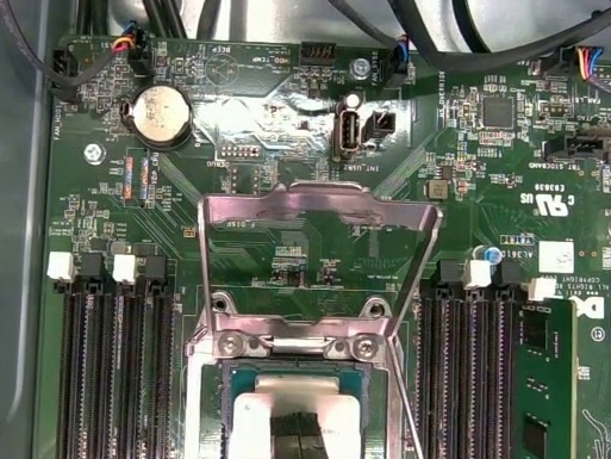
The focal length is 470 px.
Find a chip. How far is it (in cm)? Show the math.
Pixel: (498, 109)
Opposite edges: (482, 112), (513, 112)
Apparent size = 513 - 482 = 31 px
Real size ~ 1.2 cm
Distance from the camera = focal length * real size / apparent size = 470 * 1.2 / 31 = 18.2 cm
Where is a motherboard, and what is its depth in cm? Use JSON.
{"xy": [511, 291], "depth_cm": 15.9}
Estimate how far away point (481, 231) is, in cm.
17.1
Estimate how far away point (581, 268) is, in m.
0.172
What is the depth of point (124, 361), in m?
0.162
